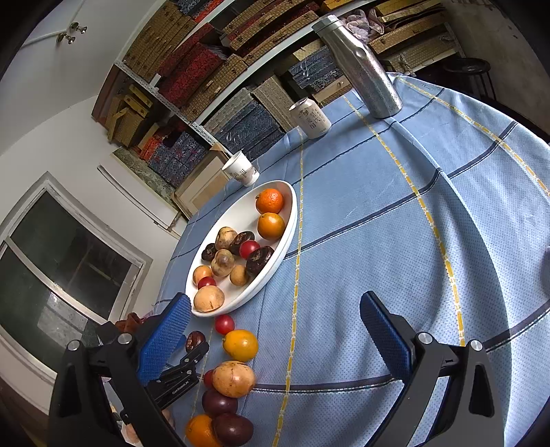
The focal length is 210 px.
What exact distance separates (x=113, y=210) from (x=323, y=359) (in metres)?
1.649

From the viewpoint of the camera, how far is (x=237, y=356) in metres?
0.196

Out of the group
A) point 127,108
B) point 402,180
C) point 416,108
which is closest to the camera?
point 402,180

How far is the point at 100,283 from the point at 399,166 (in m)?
1.674

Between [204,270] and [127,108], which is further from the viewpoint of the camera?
[127,108]

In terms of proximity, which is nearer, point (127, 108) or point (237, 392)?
point (237, 392)

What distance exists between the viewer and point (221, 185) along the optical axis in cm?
143.9

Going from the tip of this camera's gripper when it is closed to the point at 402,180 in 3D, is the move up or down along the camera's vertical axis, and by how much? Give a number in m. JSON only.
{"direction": "up", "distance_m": 0.099}

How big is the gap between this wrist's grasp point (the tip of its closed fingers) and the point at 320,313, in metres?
0.084

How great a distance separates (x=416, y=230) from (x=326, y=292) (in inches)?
4.21

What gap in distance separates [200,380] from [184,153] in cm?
160.4

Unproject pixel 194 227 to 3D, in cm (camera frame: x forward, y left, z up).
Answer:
(69.2, 28.1, 2.3)

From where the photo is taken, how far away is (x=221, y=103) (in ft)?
3.805

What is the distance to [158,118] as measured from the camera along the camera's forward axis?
1383mm

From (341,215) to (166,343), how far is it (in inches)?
8.97

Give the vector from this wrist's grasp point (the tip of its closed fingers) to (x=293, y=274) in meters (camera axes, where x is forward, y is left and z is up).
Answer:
(0.119, -0.019, -0.011)

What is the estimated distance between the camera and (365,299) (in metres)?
0.102

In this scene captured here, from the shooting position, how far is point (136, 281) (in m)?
1.242

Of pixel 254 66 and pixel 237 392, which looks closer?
pixel 237 392

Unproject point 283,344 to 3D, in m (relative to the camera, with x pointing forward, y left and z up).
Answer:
(0.196, -0.007, -0.112)

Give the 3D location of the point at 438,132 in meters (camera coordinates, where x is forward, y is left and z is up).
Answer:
(0.195, -0.216, 0.136)

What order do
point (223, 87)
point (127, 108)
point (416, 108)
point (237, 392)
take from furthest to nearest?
point (127, 108) → point (223, 87) → point (416, 108) → point (237, 392)

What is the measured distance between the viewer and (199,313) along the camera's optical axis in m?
0.274

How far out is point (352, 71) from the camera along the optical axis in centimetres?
26.2

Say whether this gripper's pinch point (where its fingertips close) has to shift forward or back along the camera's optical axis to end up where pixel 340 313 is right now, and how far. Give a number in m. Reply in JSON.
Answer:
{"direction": "forward", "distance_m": 0.045}

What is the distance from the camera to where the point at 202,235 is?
585 mm

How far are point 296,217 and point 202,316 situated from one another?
18.0 cm
